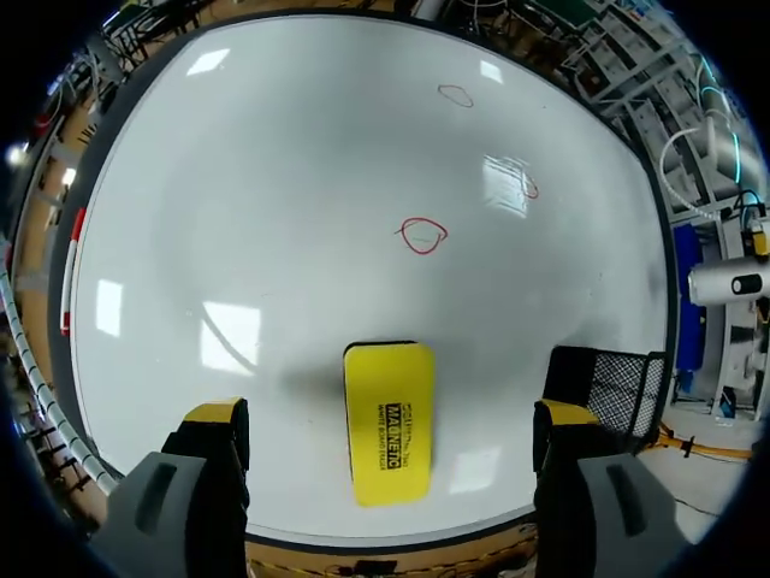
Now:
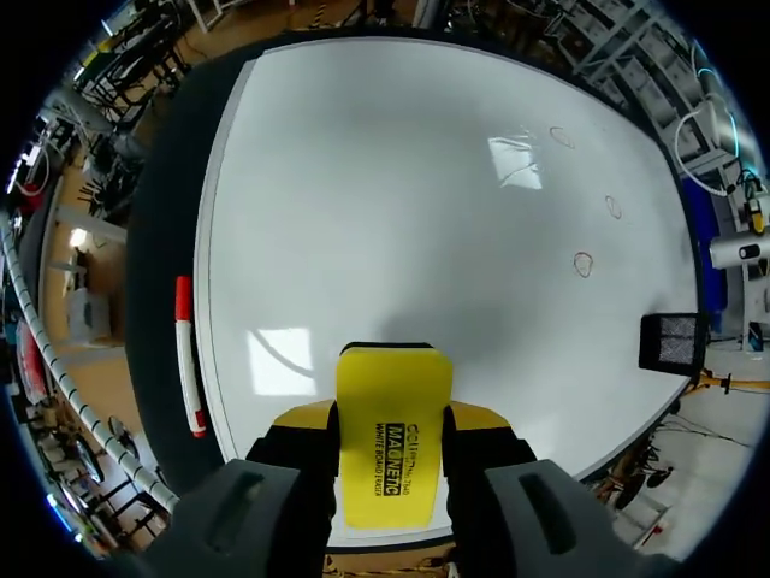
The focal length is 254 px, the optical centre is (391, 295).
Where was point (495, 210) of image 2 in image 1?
[286, 155]
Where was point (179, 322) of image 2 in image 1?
[72, 240]
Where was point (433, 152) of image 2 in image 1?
[255, 106]
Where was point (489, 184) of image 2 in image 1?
[294, 131]
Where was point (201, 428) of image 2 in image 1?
[66, 328]
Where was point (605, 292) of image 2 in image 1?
[466, 286]
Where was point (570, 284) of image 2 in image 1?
[380, 257]
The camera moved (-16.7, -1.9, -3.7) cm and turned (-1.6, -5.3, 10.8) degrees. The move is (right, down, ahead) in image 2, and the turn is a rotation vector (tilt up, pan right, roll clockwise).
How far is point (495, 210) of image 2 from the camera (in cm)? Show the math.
In image 1: (286, 155)
Lens distortion: too large to triangulate
Estimated depth: about 19.3 cm
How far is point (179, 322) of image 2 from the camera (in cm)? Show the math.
In image 1: (72, 240)
Lens distortion: too large to triangulate
Estimated depth: about 15.9 cm
